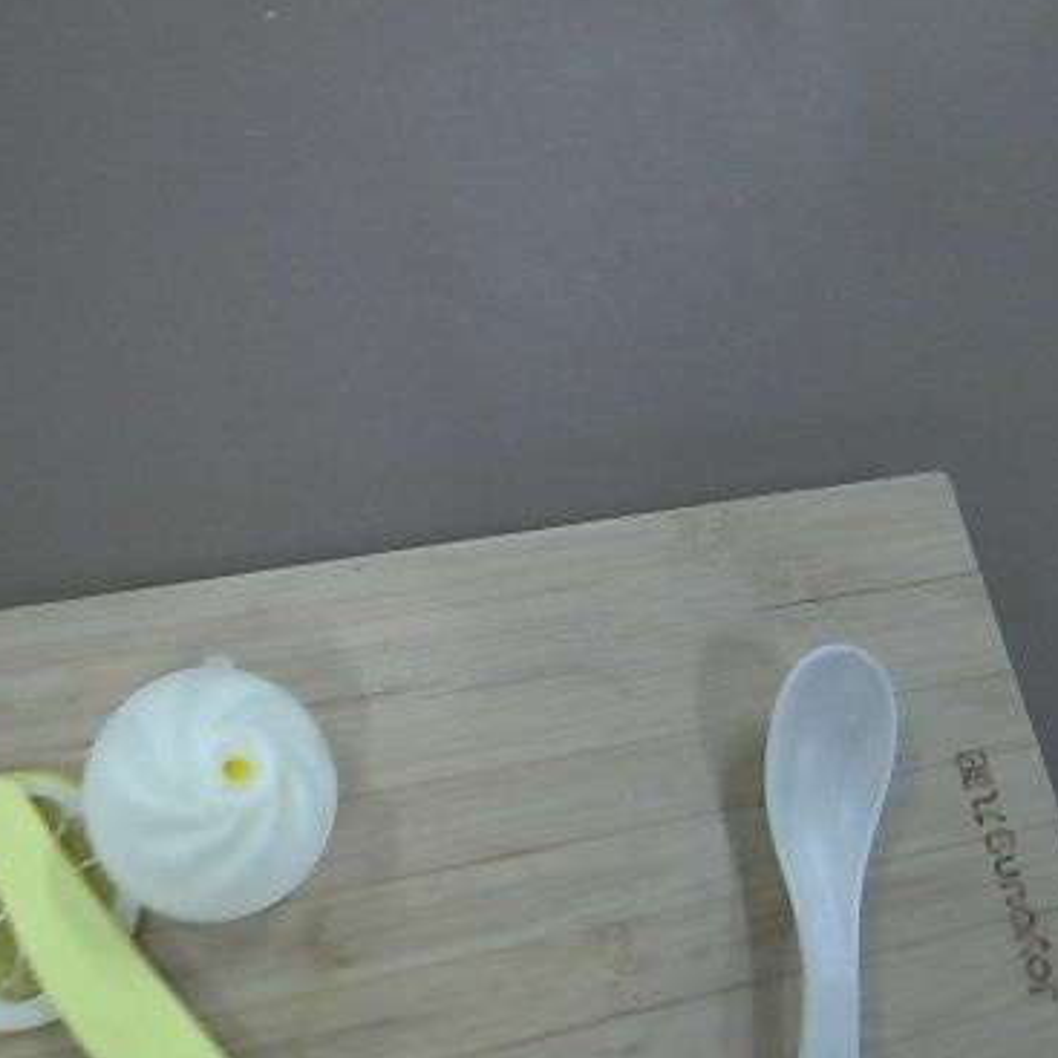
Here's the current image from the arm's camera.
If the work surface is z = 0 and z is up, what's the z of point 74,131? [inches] It's 0.0 inches up.
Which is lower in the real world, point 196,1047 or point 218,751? Point 196,1047 is lower.
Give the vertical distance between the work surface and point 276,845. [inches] It's 1.7 inches up.
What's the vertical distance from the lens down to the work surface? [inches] The camera is at 13.4 inches.
